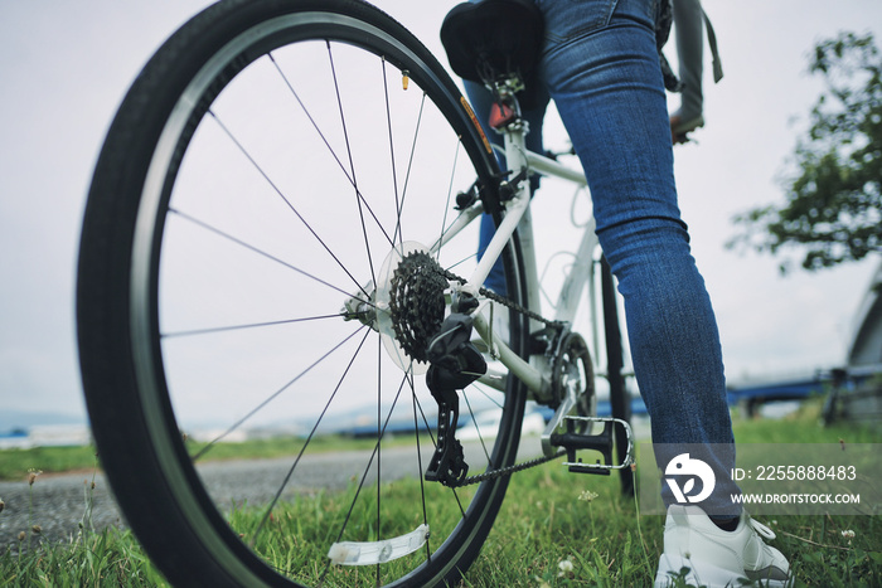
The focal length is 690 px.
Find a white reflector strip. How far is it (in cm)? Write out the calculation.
Pixel: (378, 549)
Endpoints: (328, 557), (427, 538)
Size in pixels = √((427 - 328)² + (557 - 538)²) = 101 px
Physical size ≈ 10.0 cm
Distance from the camera = focal length · physical size / size in pixels = 690 · 10.0 / 101 = 68.3 cm
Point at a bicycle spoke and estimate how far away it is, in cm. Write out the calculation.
Pixel: (352, 168)
Endpoints: (329, 42), (374, 288)
Size in pixels = √((374 - 329)² + (288 - 42)²) = 250 px
Physical size ≈ 28.3 cm
Distance from the camera = focal length · physical size / size in pixels = 690 · 28.3 / 250 = 78.1 cm
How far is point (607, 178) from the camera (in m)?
0.807
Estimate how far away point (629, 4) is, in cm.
81.7
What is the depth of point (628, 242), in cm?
79.5
